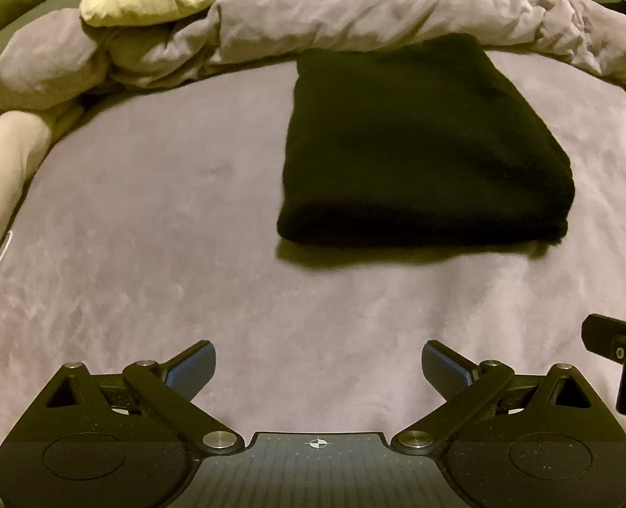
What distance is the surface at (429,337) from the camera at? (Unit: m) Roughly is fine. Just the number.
0.23
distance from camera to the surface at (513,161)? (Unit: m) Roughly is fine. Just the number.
0.23
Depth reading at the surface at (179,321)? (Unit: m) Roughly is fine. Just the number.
0.26
